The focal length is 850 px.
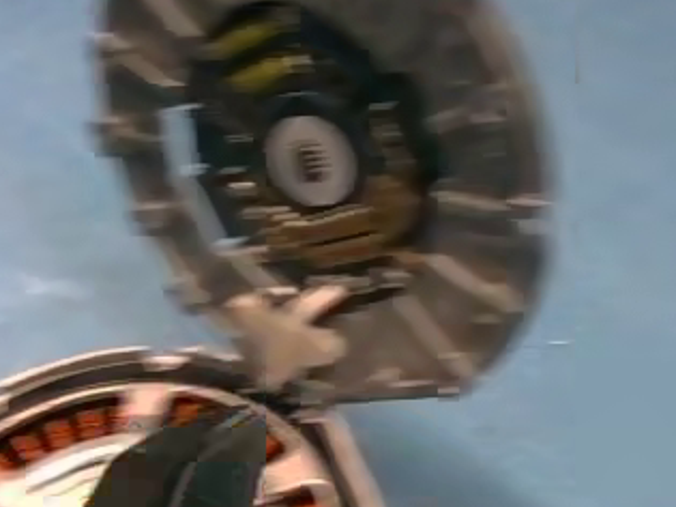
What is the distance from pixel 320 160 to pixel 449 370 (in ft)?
0.139

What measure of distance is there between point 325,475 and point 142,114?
77 millimetres

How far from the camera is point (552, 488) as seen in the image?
196 millimetres

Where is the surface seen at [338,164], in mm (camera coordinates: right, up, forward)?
(0, 15, 146)

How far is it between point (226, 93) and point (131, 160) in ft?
0.092

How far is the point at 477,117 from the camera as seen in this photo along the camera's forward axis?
0.404ft

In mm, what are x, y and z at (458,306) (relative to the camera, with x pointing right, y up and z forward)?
(20, -9, 136)

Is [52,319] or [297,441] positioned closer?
[297,441]

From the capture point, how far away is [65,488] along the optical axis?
0.541 ft

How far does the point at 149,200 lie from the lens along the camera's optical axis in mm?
173

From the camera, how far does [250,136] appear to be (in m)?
0.156

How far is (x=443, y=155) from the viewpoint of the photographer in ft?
0.428

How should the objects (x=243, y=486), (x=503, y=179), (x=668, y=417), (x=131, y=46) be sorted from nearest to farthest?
1. (x=243, y=486)
2. (x=503, y=179)
3. (x=131, y=46)
4. (x=668, y=417)

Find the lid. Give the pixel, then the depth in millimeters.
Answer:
[320,132], 146 millimeters

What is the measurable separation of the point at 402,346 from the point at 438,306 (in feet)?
0.035

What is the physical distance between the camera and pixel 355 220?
14.8cm

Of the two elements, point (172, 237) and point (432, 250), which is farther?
point (172, 237)

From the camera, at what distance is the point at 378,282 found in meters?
0.147
